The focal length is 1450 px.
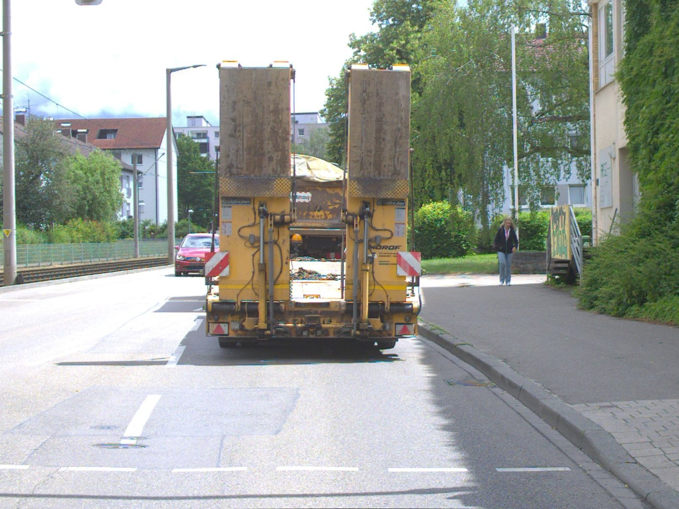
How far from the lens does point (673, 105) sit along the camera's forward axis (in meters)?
25.6

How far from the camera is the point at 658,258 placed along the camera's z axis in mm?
21792

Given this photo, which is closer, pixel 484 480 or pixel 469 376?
pixel 484 480

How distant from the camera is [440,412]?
12819mm

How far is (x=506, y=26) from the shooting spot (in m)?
49.4

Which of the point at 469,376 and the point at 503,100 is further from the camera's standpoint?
the point at 503,100

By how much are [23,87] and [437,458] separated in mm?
32501

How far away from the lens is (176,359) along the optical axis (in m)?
18.0

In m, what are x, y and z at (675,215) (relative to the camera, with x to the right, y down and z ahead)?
(5.36, -0.62, 23.13)

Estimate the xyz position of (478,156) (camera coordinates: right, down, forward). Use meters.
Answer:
(4.76, -3.32, 49.69)

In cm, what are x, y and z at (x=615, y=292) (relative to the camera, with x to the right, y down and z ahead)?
(441, 60, 2322)

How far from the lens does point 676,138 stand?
80.8 feet

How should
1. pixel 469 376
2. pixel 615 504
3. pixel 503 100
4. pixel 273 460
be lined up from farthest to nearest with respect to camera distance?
1. pixel 503 100
2. pixel 469 376
3. pixel 273 460
4. pixel 615 504

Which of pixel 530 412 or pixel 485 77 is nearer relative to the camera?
pixel 530 412

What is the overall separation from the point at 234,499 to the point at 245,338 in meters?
8.34

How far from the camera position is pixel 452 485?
9.04 metres

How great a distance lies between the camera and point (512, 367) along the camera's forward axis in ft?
51.5

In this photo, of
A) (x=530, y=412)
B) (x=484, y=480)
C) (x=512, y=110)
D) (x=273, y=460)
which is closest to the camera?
(x=484, y=480)

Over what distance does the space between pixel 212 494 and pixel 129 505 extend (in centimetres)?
55

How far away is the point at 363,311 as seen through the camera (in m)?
16.9

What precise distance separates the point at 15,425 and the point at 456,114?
38.3 m

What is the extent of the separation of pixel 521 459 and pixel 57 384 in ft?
20.8

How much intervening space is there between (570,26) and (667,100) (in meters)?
25.8
